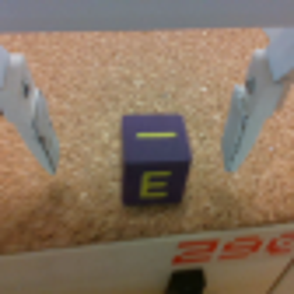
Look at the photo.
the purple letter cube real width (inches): 1.3
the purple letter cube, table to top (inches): 1.5
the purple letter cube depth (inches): 7.2
